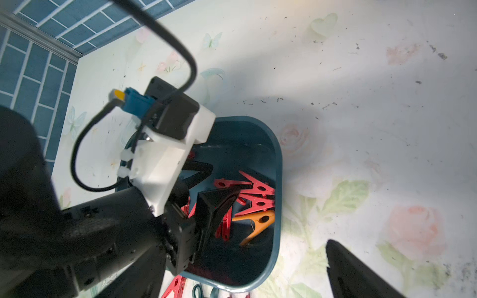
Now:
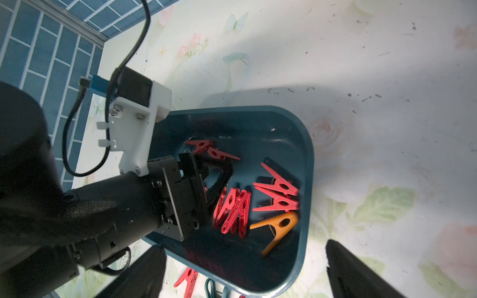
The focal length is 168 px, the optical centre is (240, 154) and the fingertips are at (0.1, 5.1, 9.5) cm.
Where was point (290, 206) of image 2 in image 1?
[267, 205]
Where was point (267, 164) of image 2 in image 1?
[245, 171]
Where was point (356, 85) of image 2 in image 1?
[317, 95]
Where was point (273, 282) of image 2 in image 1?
[252, 275]
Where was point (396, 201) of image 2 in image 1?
[355, 192]
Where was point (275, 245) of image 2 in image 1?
[253, 238]
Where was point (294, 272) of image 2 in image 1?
[271, 262]
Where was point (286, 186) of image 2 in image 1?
[263, 188]
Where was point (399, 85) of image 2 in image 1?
[350, 94]
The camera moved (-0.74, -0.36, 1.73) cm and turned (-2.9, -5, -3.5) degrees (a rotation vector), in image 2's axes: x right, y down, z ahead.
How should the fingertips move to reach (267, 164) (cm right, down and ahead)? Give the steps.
Match in image 1: (245, 171)
Lens distortion: small
With the camera's turn undone = (245, 171) rotated by (2.9, 5, 3.5) degrees = (259, 163)
Disparity in x = 259 - 267 = -8 px, too small to triangulate
Depth ≈ 22.4 cm
Right of the camera = (x - centre x) * depth / focal length = (267 - 240) * 22.4 / 168 = 3.6 cm
Down from the camera = (y - centre y) * depth / focal length = (164 - 154) * 22.4 / 168 = 1.3 cm
Offset = (right, down, depth) - fingertips = (3.6, 1.3, 22.4) - (0.1, 5.1, 9.5) = (3.5, -3.8, 12.9) cm
Would closing now pinch that exact spot? no
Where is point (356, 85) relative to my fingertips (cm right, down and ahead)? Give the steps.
Match in image 1: (317, 95)
Lens distortion: small
With the camera's turn undone = (317, 95) rotated by (2.9, 5, 3.5) degrees = (341, 88)
Disparity in x = 341 - 356 = -15 px
Pixels from centre = 341 - 240 = 101 px
Depth = (focal length * move right - pixels from centre * move ahead) / disparity = (168 * (-0.74) - 101 * 1.73) / (-15) = (-124.32 - 174.73) / (-15) = -299.05 / (-15) = 19.9 cm
Right of the camera ≈ 13.8 cm
Down from the camera ≈ -7.6 cm
Offset = (right, down, depth) - fingertips = (13.8, -7.6, 19.9) - (0.1, 5.1, 9.5) = (13.7, -12.7, 10.4) cm
Would closing now pinch that exact spot? no
